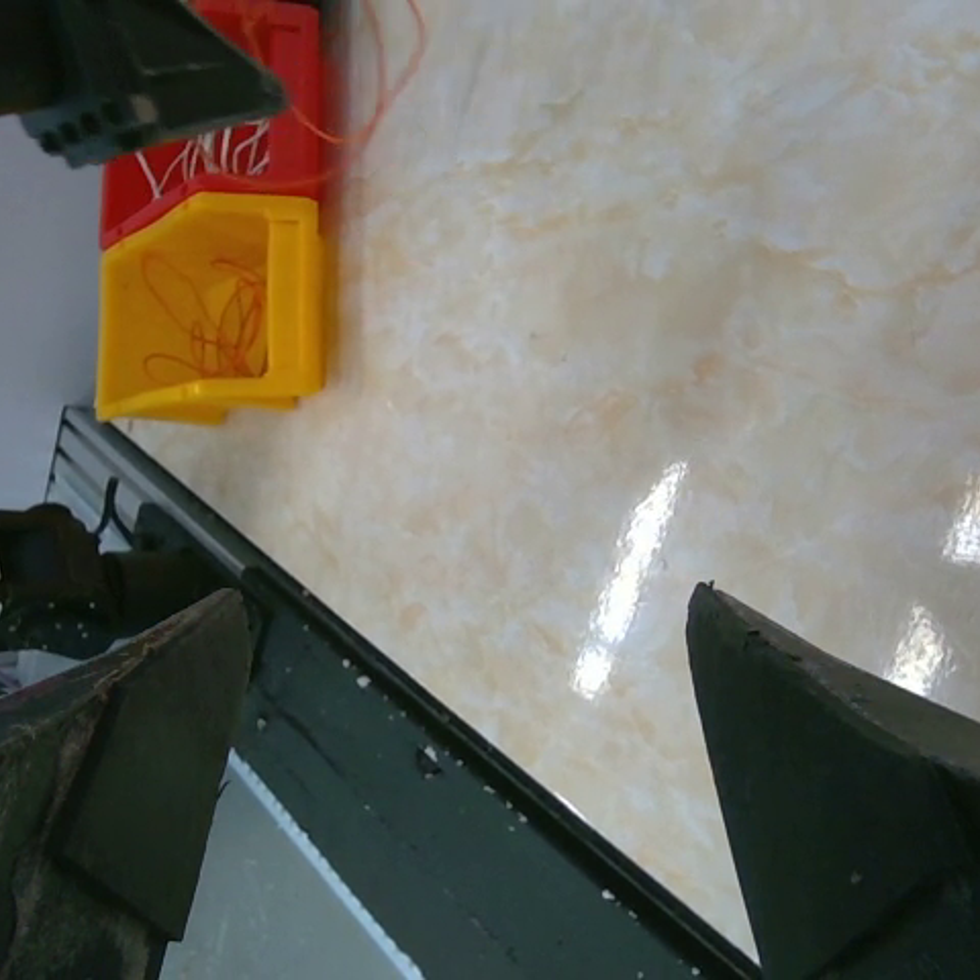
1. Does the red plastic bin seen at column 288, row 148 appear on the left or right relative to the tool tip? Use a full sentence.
Horizontally, the red plastic bin seen at column 288, row 148 is offset from the gripper to the left.
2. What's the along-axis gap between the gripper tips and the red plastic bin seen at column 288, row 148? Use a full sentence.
The approach depth from the fingertips to the red plastic bin seen at column 288, row 148 is about 38.7 cm.
